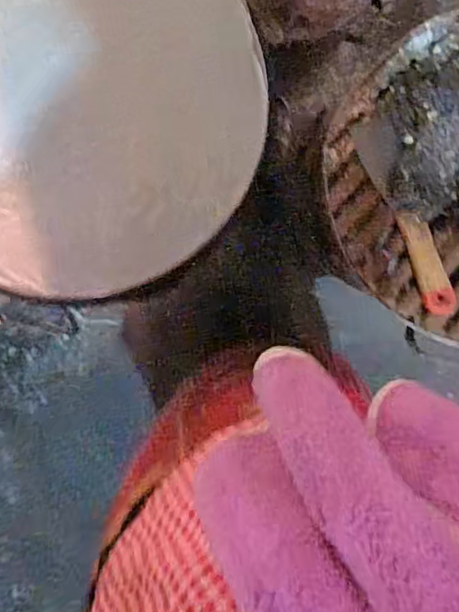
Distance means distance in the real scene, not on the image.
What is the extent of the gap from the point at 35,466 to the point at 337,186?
48.33 inches

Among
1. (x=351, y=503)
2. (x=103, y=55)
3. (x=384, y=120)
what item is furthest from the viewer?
(x=384, y=120)

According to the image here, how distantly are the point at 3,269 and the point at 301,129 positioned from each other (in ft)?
1.16

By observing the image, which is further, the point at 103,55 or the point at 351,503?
the point at 103,55

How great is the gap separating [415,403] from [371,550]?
3.09 inches

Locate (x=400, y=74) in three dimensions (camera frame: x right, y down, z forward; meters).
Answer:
(0.197, -0.270, 0.579)

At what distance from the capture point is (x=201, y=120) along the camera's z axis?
49.9 centimetres

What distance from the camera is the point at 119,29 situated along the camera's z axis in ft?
1.54

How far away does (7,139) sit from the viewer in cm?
49.3

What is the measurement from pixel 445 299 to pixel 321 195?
17.3 centimetres

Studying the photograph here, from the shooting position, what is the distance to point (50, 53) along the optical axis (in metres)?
0.47

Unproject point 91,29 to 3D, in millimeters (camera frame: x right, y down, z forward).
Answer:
(-133, -266, 468)

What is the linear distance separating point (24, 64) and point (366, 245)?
416 mm

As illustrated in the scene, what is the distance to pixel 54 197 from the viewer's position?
504mm

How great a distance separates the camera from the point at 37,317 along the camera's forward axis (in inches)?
53.66

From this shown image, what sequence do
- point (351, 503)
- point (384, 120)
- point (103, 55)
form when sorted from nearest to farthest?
point (351, 503) → point (103, 55) → point (384, 120)

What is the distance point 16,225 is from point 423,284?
427 millimetres

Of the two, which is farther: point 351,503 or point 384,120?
point 384,120

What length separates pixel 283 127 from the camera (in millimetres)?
601

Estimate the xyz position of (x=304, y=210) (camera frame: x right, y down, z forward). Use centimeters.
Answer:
(8.8, -12.0, 62.9)

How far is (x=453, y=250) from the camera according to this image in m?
0.61

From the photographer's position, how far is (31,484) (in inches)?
60.44
